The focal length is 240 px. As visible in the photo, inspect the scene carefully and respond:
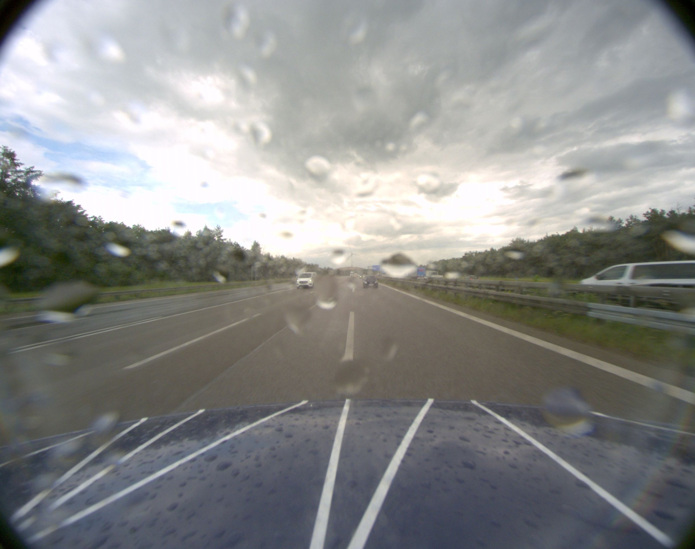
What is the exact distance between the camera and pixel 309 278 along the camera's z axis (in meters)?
29.5

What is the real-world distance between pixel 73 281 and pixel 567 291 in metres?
35.9

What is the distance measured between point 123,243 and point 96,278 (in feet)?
57.2

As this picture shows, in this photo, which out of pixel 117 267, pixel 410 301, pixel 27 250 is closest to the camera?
pixel 410 301

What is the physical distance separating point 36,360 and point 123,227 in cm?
5196

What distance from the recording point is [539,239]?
2752 inches

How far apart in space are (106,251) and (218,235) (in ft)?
70.0

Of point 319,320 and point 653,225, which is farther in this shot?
point 653,225

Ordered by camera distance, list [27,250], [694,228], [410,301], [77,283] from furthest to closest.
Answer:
[694,228], [77,283], [27,250], [410,301]

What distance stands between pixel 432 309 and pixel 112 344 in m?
10.9

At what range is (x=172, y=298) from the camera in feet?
68.3

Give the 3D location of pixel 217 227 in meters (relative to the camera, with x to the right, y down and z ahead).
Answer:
(-31.65, -11.95, 58.93)

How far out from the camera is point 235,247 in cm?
7648

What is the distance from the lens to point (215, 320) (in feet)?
32.1

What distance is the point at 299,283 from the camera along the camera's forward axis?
96.1 feet

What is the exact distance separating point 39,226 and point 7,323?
2005 cm

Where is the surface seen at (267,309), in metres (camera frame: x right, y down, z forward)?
(-4.14, 1.65, 12.45)

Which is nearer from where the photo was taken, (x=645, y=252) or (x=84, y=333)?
(x=84, y=333)

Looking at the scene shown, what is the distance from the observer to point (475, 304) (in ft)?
32.6

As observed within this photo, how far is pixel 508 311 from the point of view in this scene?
8.47 meters

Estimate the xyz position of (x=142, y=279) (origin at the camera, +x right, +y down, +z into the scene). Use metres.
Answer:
(-28.40, 0.36, 33.53)

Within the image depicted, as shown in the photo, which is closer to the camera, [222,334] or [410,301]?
[222,334]

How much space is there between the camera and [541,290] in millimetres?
6998
